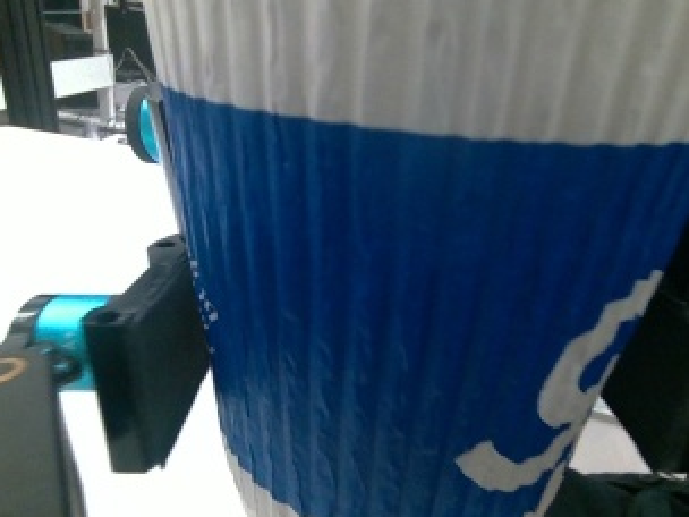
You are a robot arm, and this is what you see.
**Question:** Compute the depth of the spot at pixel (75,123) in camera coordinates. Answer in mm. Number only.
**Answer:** 2302

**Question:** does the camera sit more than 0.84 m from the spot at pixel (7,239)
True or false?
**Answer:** false

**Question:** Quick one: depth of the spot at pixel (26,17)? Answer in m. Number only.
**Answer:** 1.033

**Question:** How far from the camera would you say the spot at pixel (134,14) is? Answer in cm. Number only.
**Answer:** 325.9

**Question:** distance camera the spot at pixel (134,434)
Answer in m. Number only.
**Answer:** 0.074

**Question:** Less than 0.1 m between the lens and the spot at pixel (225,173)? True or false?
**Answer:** true

